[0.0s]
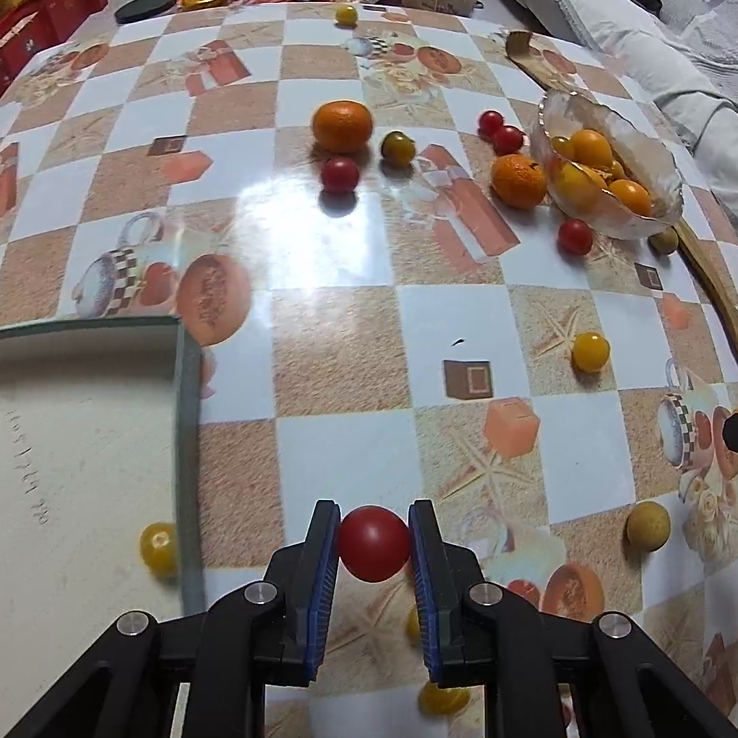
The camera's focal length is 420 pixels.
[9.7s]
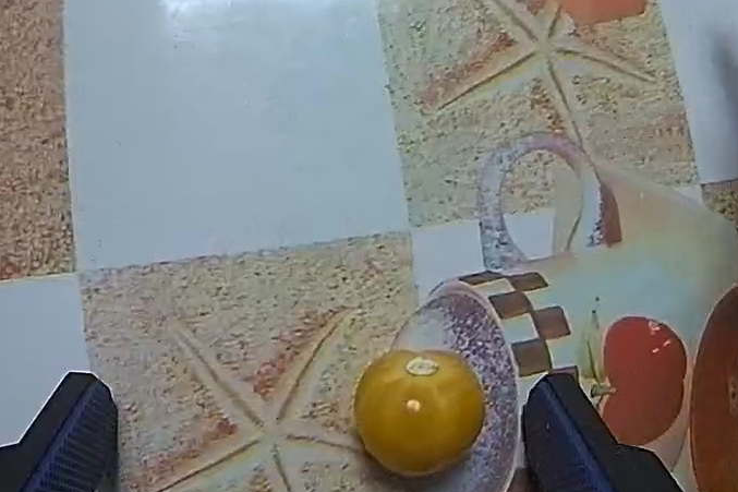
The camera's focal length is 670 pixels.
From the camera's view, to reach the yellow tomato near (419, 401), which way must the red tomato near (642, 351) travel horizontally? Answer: Left.
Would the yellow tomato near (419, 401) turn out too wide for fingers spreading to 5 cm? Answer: No.
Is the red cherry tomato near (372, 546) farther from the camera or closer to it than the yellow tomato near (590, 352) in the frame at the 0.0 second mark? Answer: Closer.
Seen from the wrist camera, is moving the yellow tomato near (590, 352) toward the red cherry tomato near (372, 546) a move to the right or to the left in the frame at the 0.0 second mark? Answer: Left.
